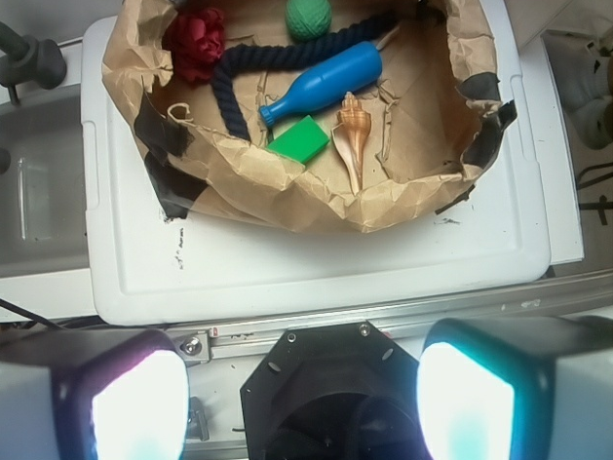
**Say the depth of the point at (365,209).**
I'd estimate 17.2 cm.

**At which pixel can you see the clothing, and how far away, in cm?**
The camera can't see the clothing from here.

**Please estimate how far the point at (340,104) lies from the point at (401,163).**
I'd say 7.4 cm.

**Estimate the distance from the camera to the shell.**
Close to 26.7 cm.

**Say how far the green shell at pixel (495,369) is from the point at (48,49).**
I don't see the green shell anywhere in the frame.

